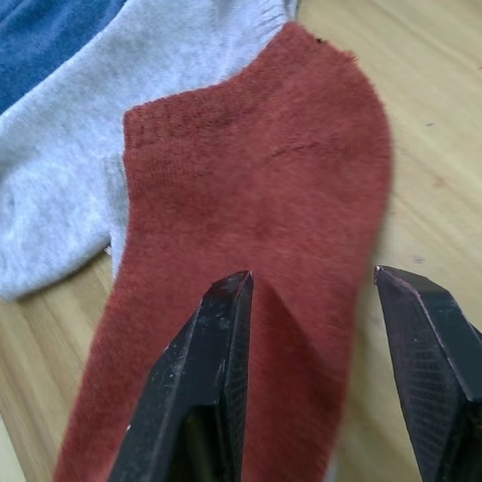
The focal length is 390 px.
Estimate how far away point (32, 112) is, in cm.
15.5
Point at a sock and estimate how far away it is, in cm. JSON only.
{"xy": [257, 171], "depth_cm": 12.4}
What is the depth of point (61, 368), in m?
0.141
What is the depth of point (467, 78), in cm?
14.1
